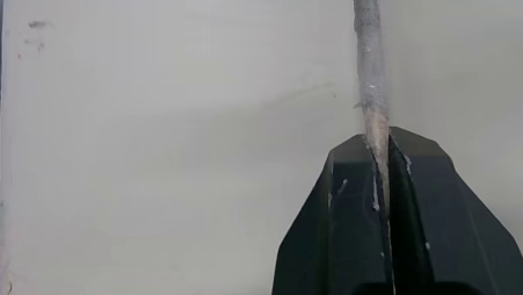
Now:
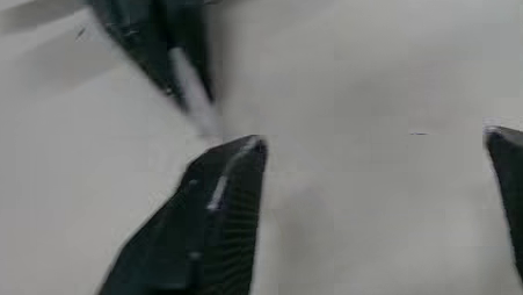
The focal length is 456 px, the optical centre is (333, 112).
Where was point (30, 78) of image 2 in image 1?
out of view
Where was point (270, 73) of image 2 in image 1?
out of view
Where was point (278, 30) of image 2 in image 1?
out of view
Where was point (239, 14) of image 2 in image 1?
out of view
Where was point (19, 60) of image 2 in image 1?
out of view
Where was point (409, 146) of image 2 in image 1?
out of view
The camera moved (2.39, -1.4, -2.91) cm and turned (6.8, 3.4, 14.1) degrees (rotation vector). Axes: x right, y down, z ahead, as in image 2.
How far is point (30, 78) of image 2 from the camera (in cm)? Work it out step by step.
Match in image 1: out of view, so can't triangulate
Estimated depth ≈ 16.6 cm
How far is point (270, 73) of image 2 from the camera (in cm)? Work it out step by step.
Match in image 1: out of view, so can't triangulate
Estimated depth ≈ 15.9 cm
